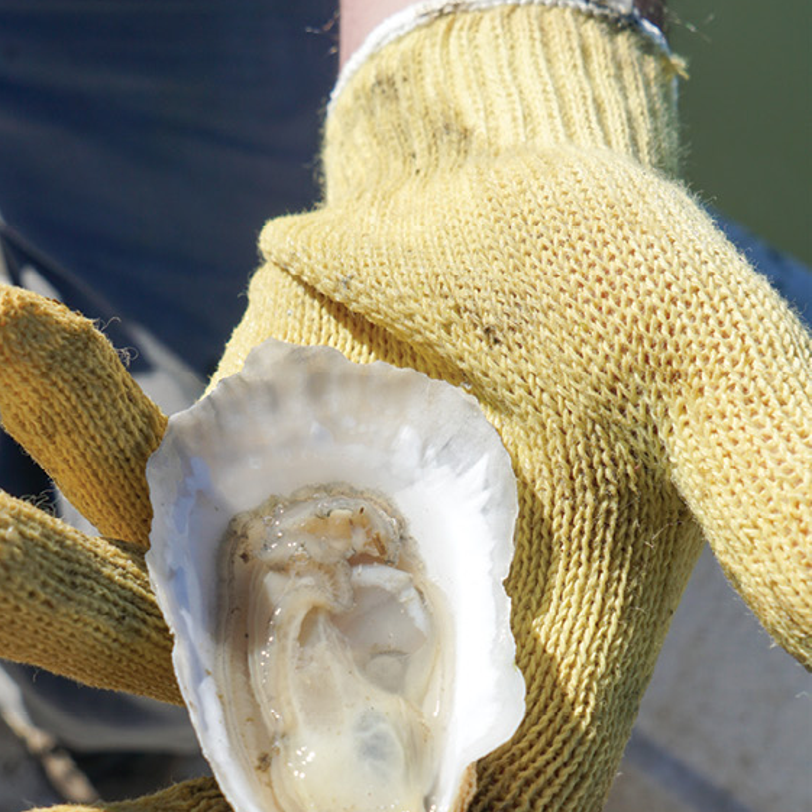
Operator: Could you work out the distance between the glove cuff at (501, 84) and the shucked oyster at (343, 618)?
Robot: 104 millimetres
